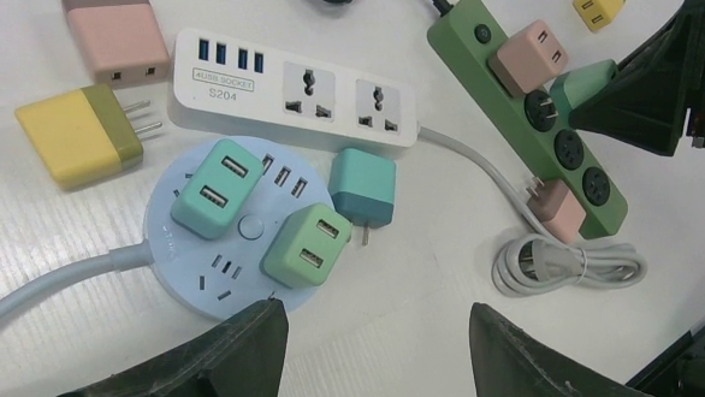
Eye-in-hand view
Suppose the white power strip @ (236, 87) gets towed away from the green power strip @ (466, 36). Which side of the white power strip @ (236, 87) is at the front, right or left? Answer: left
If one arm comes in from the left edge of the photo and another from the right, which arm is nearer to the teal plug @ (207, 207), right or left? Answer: left
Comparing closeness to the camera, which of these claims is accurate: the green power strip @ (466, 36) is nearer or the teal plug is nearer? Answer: the teal plug is nearer
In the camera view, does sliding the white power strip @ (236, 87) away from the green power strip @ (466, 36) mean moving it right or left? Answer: left
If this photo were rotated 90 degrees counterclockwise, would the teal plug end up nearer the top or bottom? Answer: bottom
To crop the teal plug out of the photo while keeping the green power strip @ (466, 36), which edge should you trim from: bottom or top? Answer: bottom
